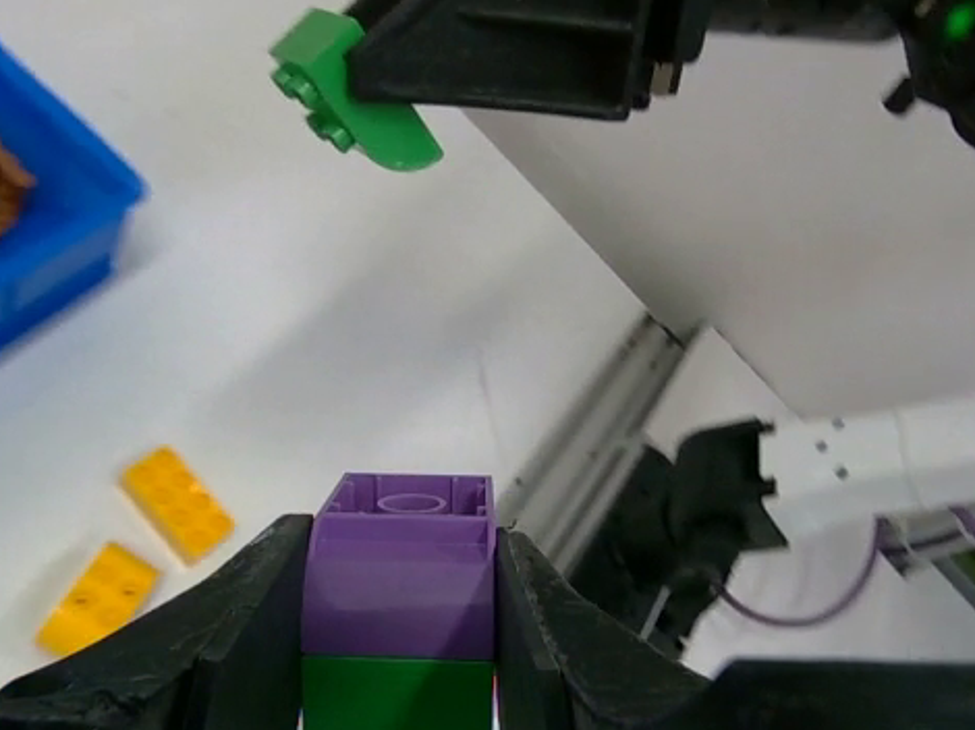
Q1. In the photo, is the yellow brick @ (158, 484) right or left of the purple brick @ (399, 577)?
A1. left

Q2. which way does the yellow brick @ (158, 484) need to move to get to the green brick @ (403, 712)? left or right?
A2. right

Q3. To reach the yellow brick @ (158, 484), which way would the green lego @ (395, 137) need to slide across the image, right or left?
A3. left

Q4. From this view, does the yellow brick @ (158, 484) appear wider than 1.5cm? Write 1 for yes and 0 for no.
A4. 1

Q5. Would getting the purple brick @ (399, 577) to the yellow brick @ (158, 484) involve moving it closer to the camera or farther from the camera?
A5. farther

